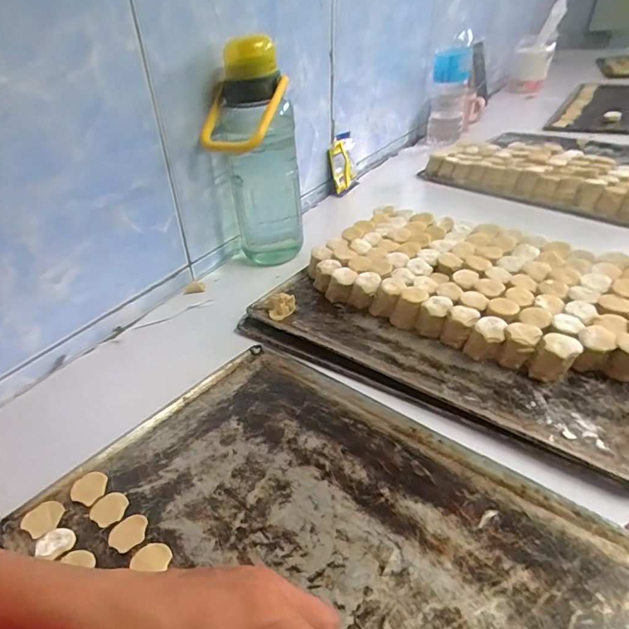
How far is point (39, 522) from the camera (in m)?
0.40
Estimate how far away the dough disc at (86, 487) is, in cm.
42.5
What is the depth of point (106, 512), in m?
0.41
